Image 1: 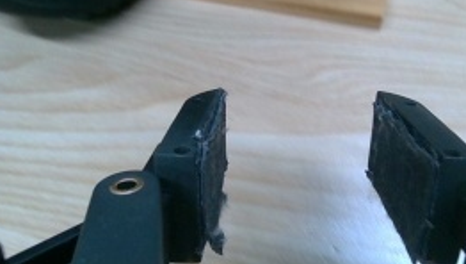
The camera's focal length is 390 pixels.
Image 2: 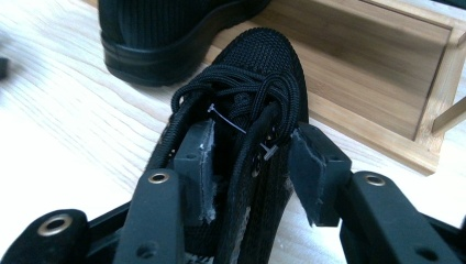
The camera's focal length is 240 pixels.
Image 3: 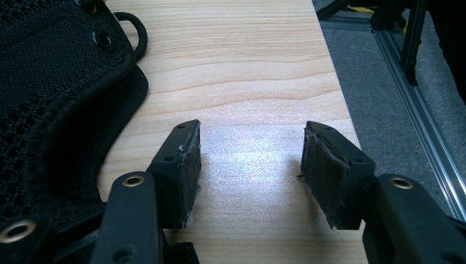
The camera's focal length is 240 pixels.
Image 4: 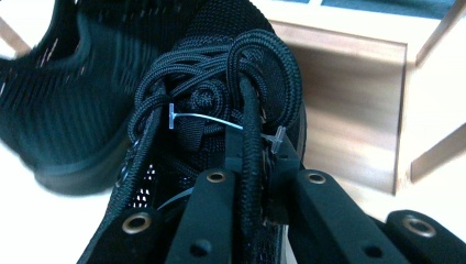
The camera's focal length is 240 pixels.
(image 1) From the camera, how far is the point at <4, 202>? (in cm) 17 cm
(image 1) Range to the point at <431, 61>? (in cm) 18 cm
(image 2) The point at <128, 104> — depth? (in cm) 24 cm
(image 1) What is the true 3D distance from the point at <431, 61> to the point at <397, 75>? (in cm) 2 cm
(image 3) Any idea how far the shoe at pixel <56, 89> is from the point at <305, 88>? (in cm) 12 cm
